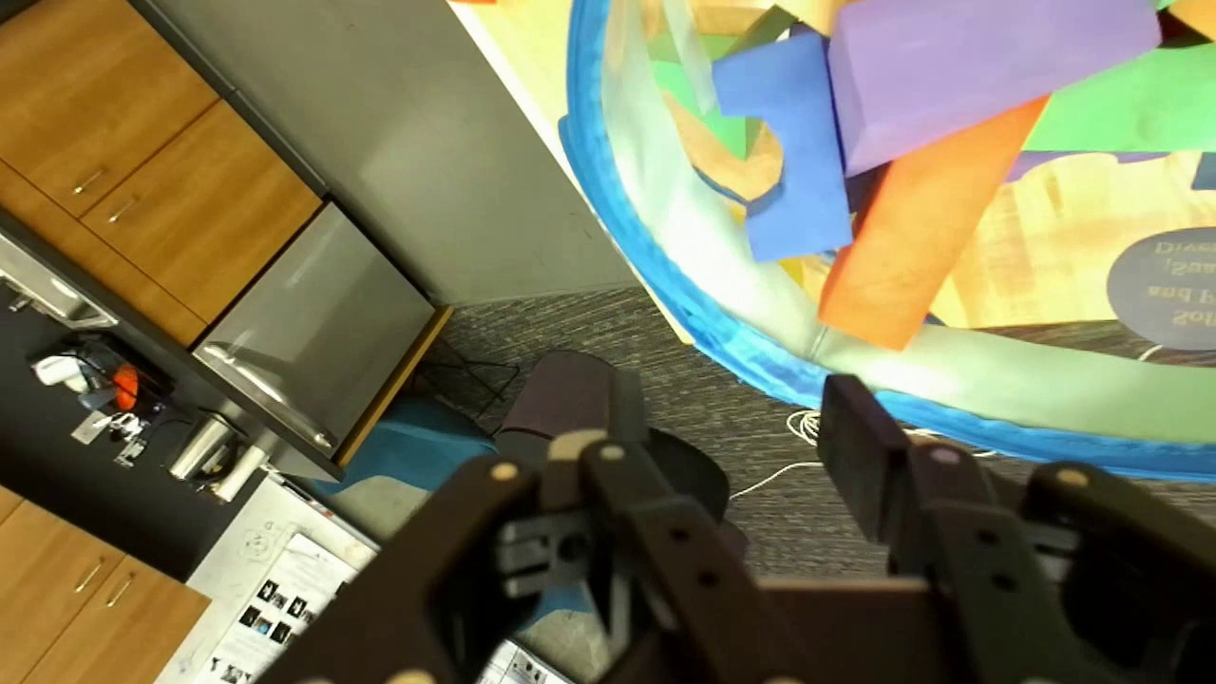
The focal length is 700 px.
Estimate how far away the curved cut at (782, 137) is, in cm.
26.8
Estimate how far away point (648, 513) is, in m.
0.099
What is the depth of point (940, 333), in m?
0.279
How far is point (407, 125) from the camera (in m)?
1.997
